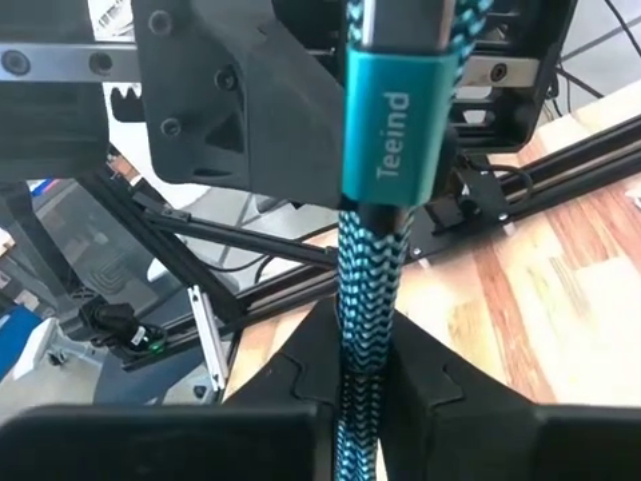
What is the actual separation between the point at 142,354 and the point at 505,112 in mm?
747

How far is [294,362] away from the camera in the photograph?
0.07 metres

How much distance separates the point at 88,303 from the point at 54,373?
2.61 m

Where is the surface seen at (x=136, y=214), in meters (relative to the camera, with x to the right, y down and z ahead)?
(-0.238, -0.034, 0.552)

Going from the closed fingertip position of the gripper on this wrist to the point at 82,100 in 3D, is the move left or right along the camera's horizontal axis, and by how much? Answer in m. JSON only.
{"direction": "left", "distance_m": 0.080}

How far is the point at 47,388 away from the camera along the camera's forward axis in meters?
2.66

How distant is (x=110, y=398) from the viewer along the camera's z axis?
133.5 cm

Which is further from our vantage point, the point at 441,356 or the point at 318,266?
the point at 318,266

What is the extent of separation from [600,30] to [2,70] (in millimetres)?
3169

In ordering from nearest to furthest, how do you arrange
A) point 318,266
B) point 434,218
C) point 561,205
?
1. point 561,205
2. point 434,218
3. point 318,266

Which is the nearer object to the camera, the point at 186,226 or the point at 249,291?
the point at 186,226

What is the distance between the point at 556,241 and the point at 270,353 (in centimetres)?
37.5

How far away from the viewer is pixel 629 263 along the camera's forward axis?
383 millimetres

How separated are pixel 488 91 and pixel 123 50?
11.9 cm

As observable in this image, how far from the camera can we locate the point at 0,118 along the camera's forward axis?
0.12 meters

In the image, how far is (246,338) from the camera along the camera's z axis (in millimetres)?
645

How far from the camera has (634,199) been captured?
42.6 centimetres

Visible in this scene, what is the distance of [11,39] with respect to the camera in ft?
0.38

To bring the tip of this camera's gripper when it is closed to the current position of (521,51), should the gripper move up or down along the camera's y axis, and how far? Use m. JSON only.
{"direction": "up", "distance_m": 0.081}

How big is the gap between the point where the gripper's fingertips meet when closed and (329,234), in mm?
584

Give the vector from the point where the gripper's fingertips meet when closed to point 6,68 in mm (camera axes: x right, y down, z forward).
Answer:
(-96, -67, 8)

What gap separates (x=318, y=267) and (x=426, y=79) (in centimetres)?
59.0

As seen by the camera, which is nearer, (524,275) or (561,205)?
(524,275)

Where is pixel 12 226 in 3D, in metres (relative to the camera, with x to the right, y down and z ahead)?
(-0.458, -0.021, 0.625)

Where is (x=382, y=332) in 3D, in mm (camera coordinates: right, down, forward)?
(11, 17, 78)

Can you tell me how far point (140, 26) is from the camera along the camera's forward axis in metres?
0.10

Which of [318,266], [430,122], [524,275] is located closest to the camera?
[430,122]
